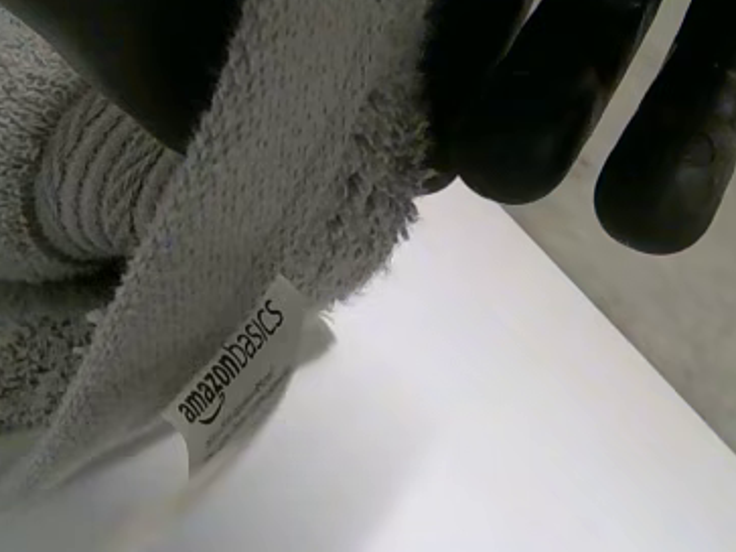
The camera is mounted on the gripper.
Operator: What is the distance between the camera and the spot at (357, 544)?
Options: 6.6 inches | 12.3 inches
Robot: 12.3 inches
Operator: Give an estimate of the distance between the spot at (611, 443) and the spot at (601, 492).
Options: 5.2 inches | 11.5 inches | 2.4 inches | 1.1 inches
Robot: 2.4 inches
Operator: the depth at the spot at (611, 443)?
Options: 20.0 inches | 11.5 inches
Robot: 20.0 inches
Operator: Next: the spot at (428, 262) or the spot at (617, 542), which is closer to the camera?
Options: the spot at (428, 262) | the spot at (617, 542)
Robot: the spot at (617, 542)
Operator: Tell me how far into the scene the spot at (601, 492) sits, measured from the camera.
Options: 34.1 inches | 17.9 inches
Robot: 17.9 inches
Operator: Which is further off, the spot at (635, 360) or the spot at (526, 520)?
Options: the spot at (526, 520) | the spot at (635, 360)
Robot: the spot at (635, 360)
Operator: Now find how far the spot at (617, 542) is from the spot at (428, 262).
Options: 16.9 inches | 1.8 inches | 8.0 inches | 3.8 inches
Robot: 8.0 inches
